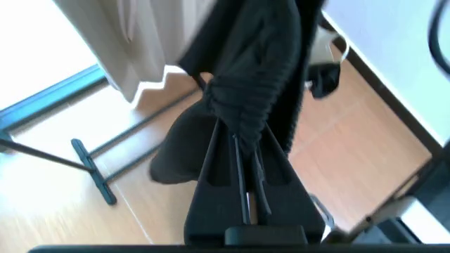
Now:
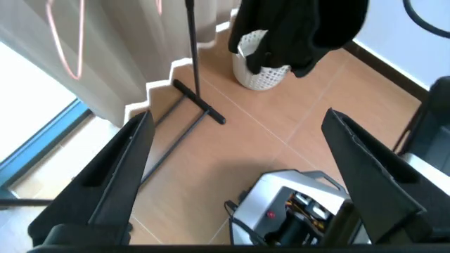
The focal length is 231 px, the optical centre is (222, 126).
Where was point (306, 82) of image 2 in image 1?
[322, 106]
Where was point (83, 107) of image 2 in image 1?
[100, 74]
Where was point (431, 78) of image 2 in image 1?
[447, 133]
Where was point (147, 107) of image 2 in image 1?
[160, 89]
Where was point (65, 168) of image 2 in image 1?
[66, 127]
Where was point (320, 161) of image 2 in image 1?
[315, 186]
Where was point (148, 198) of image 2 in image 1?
[138, 177]
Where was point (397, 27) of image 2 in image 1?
[426, 75]
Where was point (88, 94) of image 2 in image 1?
[108, 61]
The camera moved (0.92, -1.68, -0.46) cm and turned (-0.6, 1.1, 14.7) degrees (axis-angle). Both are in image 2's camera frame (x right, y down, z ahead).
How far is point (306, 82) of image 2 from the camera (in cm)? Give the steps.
Same point in image 1: (322, 106)
Lens distortion: small
With the camera's turn undone = (322, 106) rotated by (0.6, -1.1, -14.7) degrees = (308, 80)
Parallax in x = 308 - 306 = 2 px, too small to triangulate
Estimated depth: about 148.2 cm
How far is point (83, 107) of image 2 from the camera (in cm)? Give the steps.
Same point in image 1: (100, 74)
Lens distortion: small
With the camera's turn undone = (100, 74) rotated by (0.6, -1.1, -14.7) degrees = (84, 105)
Parallax in y = 105 - 107 = -2 px, too small to triangulate
Estimated depth: about 125.5 cm
